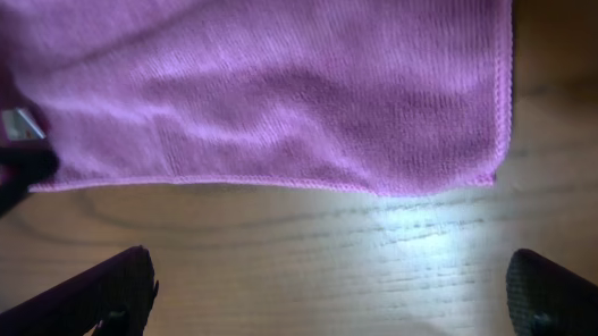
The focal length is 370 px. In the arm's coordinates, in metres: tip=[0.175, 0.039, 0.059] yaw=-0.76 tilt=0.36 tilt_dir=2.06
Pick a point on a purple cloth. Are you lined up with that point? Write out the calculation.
Purple cloth: at (262, 61)
Going straight down, the gripper lands at: (382, 175)
Error right in the picture ≈ -0.055 m
Error up in the picture ≈ 0.045 m
Picture right, in the arm's axes = (cos(yaw), sin(yaw)) = (cos(-0.76), sin(-0.76)) = (0.725, -0.689)
Picture up, in the arm's axes = (-sin(yaw), cos(yaw)) = (0.689, 0.725)
Move = error right * picture right + error up * picture up = -0.055 * (0.725, -0.689) + 0.045 * (0.689, 0.725) = (-0.009, 0.071) m
New position = tip + move = (0.175, 0.039) + (-0.009, 0.071) = (0.166, 0.110) m
Length of the move = sqrt((-0.009)^2 + 0.071^2) = 0.072 m
Lined up (within 0.02 m)? 0.072 >= 0.02, so no
